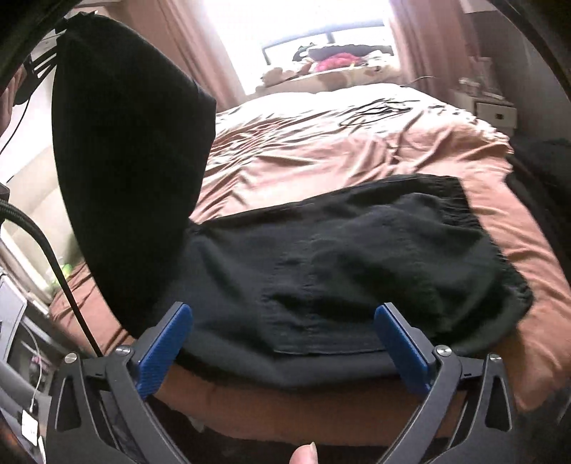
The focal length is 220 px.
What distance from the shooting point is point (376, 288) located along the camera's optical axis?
0.623 ft

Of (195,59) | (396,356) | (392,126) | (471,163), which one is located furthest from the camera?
(195,59)

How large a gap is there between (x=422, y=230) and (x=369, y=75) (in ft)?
5.42

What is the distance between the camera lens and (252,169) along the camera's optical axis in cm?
56.8

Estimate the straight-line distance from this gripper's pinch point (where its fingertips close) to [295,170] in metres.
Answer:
0.42

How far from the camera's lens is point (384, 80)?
4.050 ft

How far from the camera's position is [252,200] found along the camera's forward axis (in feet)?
1.54

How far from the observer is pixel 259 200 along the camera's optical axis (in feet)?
1.51

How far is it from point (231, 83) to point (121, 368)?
1695 millimetres

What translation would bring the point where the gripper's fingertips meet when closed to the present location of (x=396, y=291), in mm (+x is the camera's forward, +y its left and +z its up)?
(52, -96, -4)

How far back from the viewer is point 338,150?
0.49 m

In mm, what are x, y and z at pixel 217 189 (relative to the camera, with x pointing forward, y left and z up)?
(577, 179, 147)

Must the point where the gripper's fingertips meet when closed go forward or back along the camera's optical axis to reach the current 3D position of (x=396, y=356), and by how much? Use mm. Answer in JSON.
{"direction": "back", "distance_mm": 41}

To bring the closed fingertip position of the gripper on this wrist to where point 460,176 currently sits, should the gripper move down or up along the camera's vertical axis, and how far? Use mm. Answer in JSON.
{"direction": "up", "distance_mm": 170}

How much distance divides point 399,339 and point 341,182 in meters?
0.36

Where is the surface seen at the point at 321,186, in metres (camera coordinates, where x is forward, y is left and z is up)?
(0.417, -0.068, 0.110)

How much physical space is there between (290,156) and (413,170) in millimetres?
292

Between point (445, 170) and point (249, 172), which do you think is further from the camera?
point (249, 172)

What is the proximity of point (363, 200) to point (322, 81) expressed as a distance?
1533mm

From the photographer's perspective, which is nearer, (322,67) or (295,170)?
(295,170)

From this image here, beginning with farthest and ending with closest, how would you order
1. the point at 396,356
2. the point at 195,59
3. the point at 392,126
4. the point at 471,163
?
the point at 195,59, the point at 392,126, the point at 471,163, the point at 396,356

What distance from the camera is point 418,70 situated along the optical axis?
1049 mm

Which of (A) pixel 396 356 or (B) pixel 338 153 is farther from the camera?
(B) pixel 338 153

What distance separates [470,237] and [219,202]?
0.50 meters

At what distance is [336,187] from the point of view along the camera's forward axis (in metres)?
0.40

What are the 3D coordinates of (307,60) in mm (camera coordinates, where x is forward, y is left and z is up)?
(1293, -167, 1375)

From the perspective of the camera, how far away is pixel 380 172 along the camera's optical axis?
389 millimetres
